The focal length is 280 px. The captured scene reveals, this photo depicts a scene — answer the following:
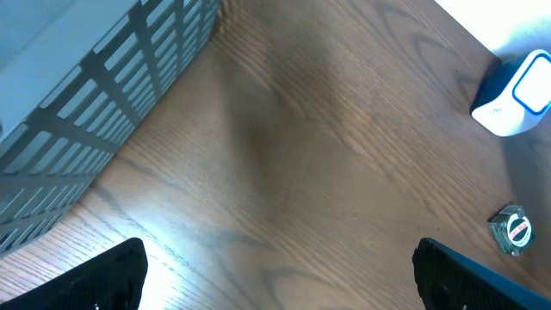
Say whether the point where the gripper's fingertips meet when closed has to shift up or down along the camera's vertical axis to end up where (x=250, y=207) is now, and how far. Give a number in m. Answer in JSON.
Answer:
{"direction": "down", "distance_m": 0.038}

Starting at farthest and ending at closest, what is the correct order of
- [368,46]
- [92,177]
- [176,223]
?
[368,46], [176,223], [92,177]

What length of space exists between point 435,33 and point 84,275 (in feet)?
1.987

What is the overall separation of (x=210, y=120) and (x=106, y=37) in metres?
0.235

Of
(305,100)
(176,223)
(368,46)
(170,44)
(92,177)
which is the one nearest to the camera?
(170,44)

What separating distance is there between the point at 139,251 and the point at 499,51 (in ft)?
2.227

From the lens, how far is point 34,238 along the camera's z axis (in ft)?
0.910

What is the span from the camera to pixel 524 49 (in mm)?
499

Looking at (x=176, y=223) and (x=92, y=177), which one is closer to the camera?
(x=92, y=177)

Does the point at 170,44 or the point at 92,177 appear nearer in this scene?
the point at 170,44

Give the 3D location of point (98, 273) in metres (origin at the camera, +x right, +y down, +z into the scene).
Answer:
(-0.046, 0.030, 0.071)

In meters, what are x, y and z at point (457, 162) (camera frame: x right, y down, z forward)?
(0.312, 0.012, 0.480)

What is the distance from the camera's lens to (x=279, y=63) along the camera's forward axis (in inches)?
16.51

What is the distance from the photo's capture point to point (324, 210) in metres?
0.408

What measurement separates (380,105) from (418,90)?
85 millimetres

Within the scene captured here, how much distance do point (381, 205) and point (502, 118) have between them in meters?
0.264

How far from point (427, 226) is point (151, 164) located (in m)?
0.427

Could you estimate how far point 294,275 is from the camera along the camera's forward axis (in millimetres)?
385

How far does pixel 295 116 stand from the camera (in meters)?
0.415

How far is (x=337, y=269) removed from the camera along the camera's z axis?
15.81 inches

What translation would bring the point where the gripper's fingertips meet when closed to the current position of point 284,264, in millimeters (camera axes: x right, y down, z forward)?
(10, 116, 288)

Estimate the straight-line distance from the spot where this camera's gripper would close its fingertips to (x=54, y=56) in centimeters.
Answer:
13.7

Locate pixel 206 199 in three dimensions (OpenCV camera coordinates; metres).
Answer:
(-0.094, 0.057, 0.368)

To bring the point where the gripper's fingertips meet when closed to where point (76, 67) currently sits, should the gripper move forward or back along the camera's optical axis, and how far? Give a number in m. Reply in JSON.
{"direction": "forward", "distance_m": 0.041}

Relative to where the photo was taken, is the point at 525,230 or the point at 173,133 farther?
the point at 525,230

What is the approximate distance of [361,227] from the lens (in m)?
0.419

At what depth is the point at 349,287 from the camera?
1.322ft
